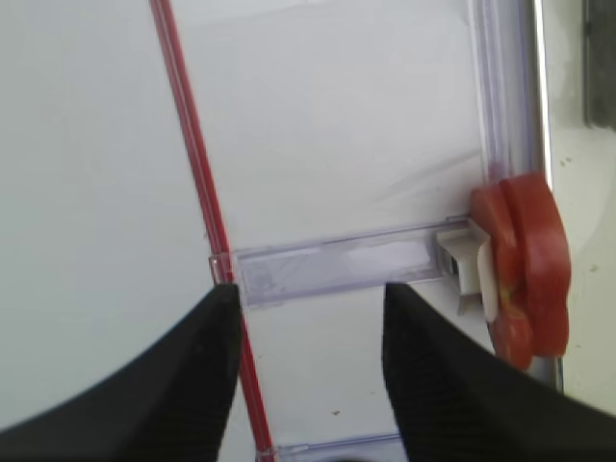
**need to line the fingers up with the tomato slices at (524, 265), which way, left or right?
Options: left | right**
right

**How far off is the red strip at (193, 163) from the hand's fingertips?
Options: 17 cm | 3 cm | 5 cm | 9 cm**
17 cm

**Would a 10 cm advance of the TCP along its approach vector fall short of the tomato slices at (524, 265)?
Options: Yes | No**
No

